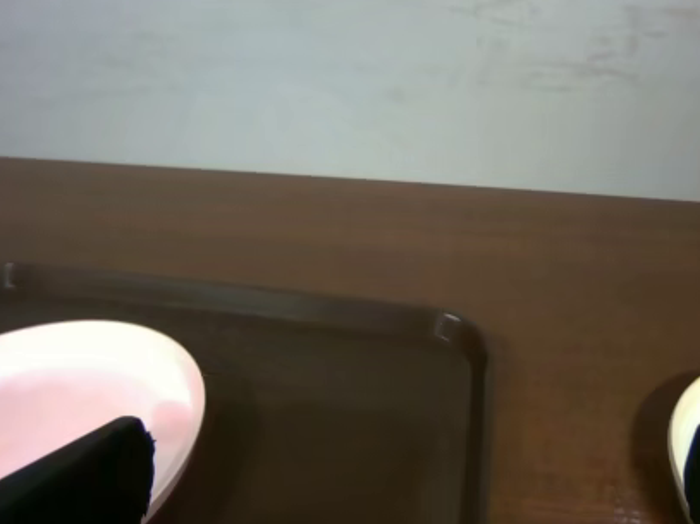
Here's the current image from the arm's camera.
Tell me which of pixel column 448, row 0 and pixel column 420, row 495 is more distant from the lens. Pixel column 448, row 0.
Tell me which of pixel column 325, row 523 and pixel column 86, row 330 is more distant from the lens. Pixel column 86, row 330.
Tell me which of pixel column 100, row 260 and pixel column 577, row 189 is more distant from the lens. Pixel column 577, row 189.
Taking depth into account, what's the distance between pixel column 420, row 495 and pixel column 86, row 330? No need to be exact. 231 millimetres.
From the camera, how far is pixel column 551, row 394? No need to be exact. 337 millimetres.
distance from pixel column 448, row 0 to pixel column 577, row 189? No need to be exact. 247 millimetres.
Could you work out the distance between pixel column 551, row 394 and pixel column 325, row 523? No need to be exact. 156 millimetres.
